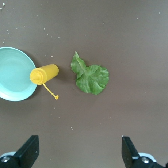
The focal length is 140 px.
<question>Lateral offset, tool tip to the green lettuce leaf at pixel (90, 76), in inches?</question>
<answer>Right 0.5 in</answer>
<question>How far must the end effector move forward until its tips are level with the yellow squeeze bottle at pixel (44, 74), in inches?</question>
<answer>About 9.3 in</answer>
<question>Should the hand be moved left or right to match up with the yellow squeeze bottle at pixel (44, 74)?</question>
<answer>Left</answer>
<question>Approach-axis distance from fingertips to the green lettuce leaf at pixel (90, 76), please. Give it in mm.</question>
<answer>About 364 mm</answer>
